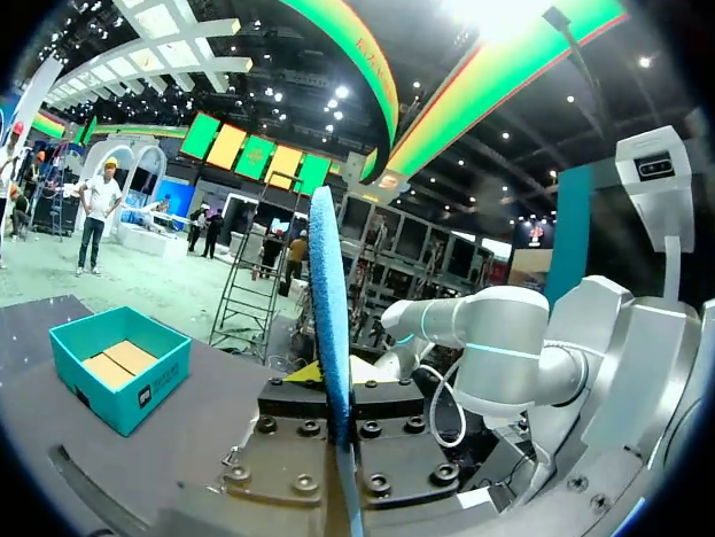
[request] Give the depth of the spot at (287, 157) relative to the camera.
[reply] 6.35 meters
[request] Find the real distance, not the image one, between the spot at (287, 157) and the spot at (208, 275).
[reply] 4.01 meters
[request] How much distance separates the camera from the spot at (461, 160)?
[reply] 5.58 meters
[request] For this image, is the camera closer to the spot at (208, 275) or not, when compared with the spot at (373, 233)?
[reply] no
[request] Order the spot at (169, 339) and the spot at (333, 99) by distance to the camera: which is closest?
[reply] the spot at (169, 339)
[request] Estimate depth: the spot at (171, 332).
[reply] 0.57 meters
